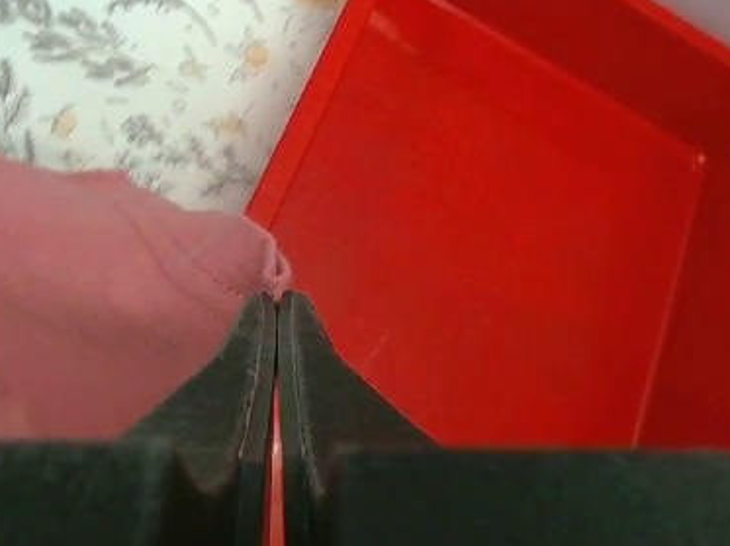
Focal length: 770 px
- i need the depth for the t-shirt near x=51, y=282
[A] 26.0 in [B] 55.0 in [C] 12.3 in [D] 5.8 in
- [C]
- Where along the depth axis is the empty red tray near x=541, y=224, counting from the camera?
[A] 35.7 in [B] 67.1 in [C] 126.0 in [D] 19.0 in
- [D]
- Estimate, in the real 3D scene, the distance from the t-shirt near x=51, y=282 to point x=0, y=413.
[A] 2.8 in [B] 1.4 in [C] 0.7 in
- [A]
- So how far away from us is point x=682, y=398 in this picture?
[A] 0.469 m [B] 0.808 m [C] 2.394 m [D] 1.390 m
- [A]
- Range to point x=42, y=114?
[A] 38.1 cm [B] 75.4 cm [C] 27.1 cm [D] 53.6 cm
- [A]
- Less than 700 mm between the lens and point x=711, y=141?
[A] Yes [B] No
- [A]
